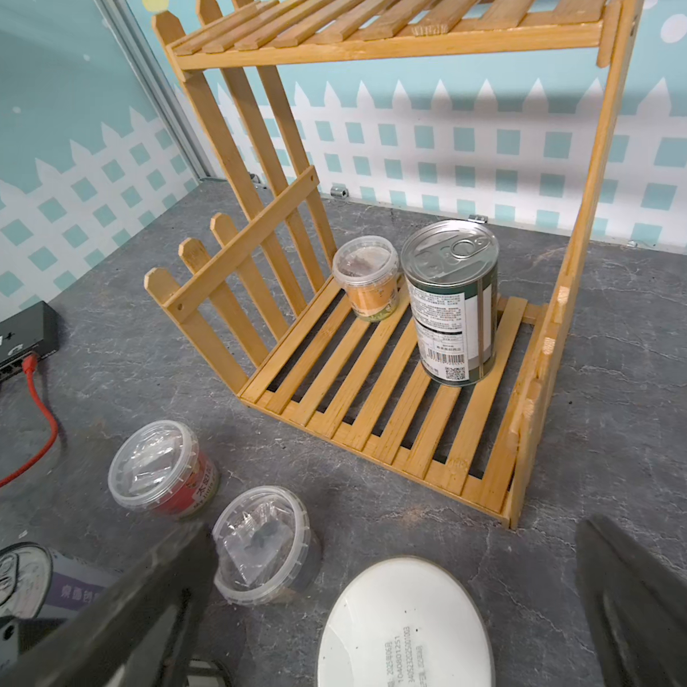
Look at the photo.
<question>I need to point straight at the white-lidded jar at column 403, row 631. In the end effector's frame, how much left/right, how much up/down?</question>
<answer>4mm right, then 122mm down</answer>
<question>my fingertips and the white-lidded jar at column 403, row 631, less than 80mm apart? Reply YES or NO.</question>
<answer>NO</answer>
